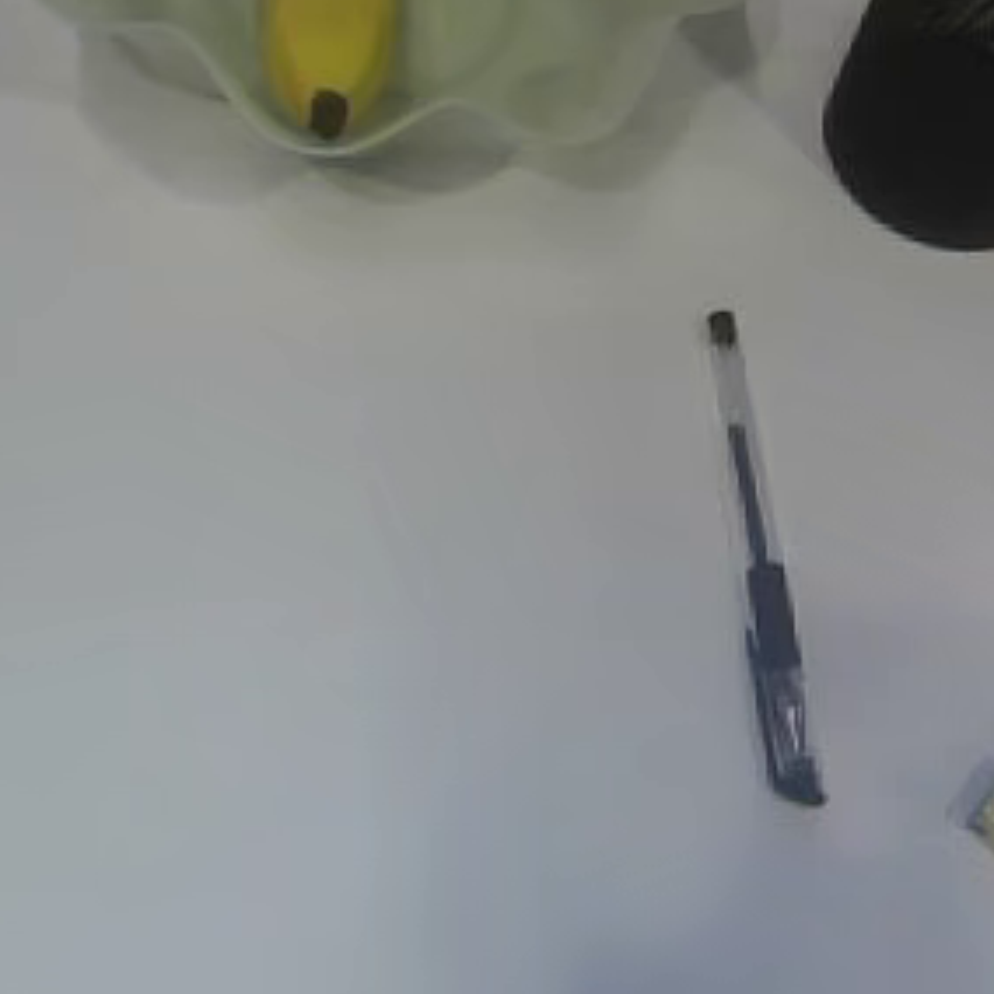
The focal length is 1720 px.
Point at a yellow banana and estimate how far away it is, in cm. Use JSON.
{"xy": [309, 8], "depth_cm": 44.6}
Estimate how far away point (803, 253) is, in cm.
51.0
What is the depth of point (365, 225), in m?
0.486
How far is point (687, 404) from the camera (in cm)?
48.2
